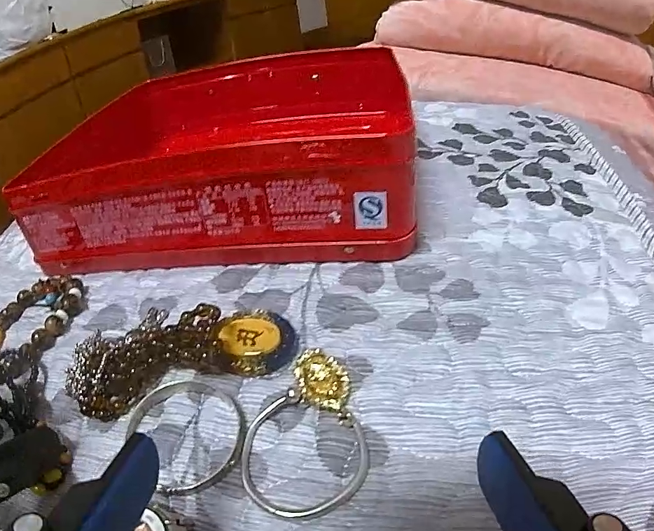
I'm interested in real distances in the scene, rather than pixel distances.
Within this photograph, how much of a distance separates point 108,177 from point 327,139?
0.11 metres

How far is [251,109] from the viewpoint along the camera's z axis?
394 millimetres

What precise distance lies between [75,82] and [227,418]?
5.588ft

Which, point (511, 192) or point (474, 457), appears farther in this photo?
point (511, 192)

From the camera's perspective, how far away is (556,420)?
0.14 m

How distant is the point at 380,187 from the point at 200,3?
7.639 ft

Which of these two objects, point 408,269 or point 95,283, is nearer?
point 408,269

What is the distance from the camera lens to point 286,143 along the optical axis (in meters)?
0.18

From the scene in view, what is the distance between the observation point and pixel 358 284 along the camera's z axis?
0.21m

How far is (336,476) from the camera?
0.13 m

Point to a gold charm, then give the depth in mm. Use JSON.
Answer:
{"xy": [323, 380], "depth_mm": 158}

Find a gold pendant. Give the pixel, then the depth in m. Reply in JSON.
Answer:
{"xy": [248, 342], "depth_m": 0.175}

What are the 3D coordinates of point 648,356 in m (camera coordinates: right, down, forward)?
(0.146, 0.035, 0.151)

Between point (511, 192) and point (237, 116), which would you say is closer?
point (511, 192)

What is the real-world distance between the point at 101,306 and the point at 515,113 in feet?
1.28

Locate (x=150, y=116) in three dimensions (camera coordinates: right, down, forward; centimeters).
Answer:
(-17.5, -15.6, 39.3)

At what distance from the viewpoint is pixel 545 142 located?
0.33 m

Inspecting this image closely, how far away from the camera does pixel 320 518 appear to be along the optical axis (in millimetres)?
120

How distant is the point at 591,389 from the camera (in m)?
0.14
